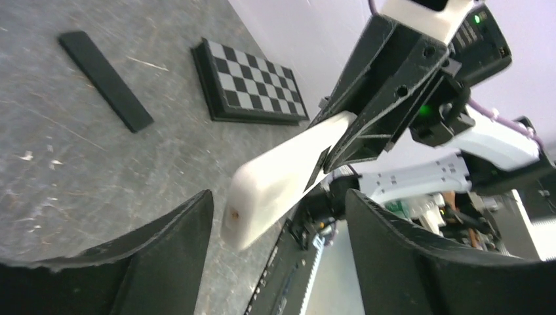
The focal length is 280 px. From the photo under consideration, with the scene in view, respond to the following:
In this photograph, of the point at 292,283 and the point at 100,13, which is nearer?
the point at 100,13

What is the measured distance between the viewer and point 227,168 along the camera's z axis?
0.522m

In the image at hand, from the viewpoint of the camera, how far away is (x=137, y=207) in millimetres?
370

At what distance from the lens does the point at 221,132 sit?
542mm

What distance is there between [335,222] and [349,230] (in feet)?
1.890

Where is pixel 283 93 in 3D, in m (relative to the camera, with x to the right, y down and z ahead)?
(0.002, -0.162, 0.708)

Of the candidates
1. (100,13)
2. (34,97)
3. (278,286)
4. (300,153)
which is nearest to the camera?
(300,153)

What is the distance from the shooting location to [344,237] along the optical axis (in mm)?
770

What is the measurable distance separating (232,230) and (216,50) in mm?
497

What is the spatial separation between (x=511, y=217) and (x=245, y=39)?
3.361ft

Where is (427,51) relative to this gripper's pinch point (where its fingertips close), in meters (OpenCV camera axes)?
(0.106, -0.096, 0.054)

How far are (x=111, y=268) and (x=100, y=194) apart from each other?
1.104 feet

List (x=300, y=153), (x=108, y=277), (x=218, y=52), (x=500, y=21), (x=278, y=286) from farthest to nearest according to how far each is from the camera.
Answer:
(x=500, y=21), (x=218, y=52), (x=278, y=286), (x=300, y=153), (x=108, y=277)

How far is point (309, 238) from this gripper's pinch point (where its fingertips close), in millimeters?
513

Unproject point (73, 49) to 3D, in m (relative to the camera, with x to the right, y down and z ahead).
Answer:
(-0.272, -0.142, 0.365)

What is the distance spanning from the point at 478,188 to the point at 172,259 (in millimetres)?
552

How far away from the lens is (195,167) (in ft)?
1.531

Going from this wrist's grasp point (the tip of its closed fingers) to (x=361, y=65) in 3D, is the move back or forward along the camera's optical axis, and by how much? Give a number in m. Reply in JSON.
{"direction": "forward", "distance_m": 0.065}

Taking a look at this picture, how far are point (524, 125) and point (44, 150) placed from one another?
667 millimetres

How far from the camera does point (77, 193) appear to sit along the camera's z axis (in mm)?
323

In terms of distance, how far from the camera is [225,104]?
0.522 metres

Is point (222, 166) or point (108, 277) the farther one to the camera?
point (222, 166)

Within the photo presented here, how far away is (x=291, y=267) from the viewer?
56.1 centimetres

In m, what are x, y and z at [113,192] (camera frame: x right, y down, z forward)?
(-0.213, 0.043, 0.354)

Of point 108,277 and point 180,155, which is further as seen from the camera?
point 180,155

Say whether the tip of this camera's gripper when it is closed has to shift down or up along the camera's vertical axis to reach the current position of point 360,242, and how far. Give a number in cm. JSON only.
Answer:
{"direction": "down", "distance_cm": 1.7}

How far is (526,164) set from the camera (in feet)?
1.436
